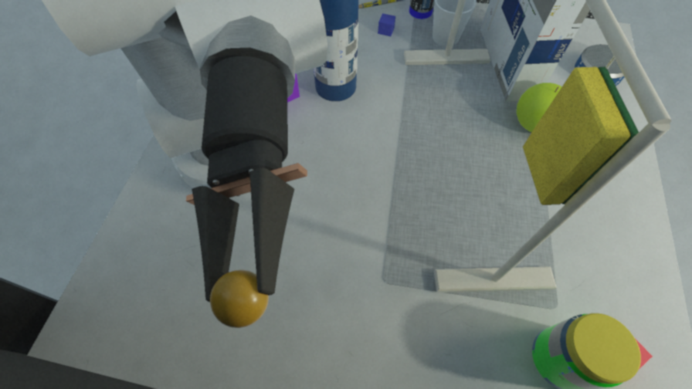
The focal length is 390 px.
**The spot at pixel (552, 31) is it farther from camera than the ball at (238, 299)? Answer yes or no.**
Yes.

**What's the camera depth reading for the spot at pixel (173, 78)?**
Approximately 418 millimeters.

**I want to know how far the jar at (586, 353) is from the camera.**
Approximately 406 millimeters.

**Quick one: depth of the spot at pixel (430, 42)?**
Approximately 782 millimeters.

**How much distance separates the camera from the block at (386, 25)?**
Approximately 773 millimeters.

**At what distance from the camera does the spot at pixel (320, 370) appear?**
Approximately 492 millimeters.

